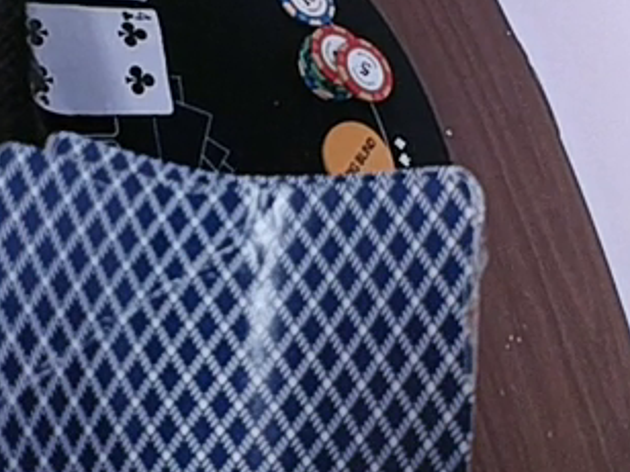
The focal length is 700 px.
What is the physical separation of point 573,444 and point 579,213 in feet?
0.589

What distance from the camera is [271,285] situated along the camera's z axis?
0.232 feet

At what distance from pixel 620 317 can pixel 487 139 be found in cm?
18.6

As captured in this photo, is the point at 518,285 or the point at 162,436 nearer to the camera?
the point at 162,436

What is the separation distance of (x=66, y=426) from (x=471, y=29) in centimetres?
50.1

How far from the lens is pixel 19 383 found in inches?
2.42

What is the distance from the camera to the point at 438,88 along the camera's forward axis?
1.521 ft

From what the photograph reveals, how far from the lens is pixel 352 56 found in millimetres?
387

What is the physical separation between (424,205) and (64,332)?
4.0 centimetres

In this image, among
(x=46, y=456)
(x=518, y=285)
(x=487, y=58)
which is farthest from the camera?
(x=487, y=58)

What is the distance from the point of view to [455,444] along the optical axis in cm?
7.3

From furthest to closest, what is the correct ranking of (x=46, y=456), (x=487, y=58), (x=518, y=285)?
1. (x=487, y=58)
2. (x=518, y=285)
3. (x=46, y=456)

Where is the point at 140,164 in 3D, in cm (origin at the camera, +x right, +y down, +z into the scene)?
(-1.8, -0.7, 6.9)

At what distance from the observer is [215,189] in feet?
0.233

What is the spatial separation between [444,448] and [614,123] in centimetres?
50.0

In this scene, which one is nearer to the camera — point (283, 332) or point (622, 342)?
point (283, 332)

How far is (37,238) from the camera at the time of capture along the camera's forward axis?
0.064 meters

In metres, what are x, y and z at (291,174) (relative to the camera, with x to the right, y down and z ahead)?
(-0.013, -0.033, 0.377)

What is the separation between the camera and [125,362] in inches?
2.61

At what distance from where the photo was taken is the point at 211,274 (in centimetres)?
7.0

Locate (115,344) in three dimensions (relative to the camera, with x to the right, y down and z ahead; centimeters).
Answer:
(-2.0, 1.1, 6.6)

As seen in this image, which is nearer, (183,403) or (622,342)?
(183,403)

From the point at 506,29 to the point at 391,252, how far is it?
20.37 inches
